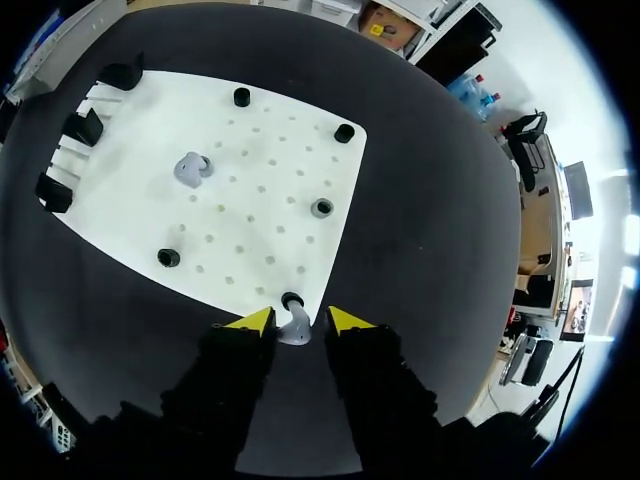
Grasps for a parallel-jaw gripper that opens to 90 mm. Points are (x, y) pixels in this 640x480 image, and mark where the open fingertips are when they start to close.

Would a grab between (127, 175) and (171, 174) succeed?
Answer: No

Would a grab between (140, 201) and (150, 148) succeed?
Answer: No

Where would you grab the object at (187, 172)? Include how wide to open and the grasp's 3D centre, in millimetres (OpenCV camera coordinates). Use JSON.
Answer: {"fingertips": [[171, 178], [226, 176]], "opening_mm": 37, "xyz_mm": [-66, -34, 112]}

